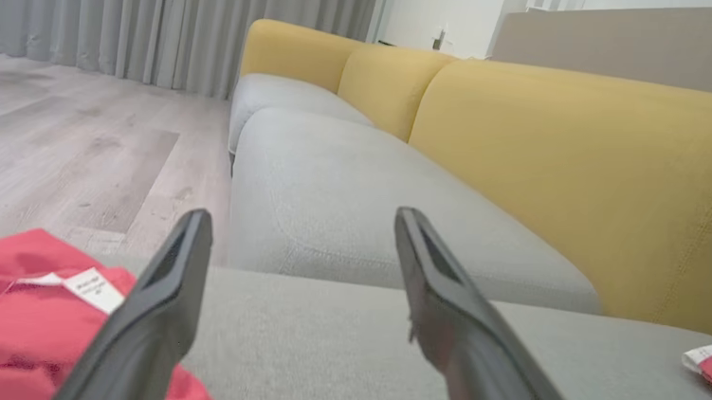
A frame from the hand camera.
Looking at point x=131, y=12 and the yellow backrest at pixel x=623, y=185, what sits nearer the lens is the yellow backrest at pixel x=623, y=185.
Between point x=126, y=391 and point x=193, y=84, the one closer to the camera is point x=126, y=391.
From the lens, point x=623, y=97 is about 93.4 centimeters away.
Along the camera's viewing axis, point x=561, y=192 is 98.4 centimeters out.
The offset in depth of point x=241, y=52 relative to point x=709, y=236 is 273.4 centimeters.
The actual distance between point x=126, y=391 and the yellow backrest at pixel x=623, y=185 is close to 93.4 centimeters.
Between point x=131, y=12 and point x=623, y=97, the distance is 332.9 centimeters.
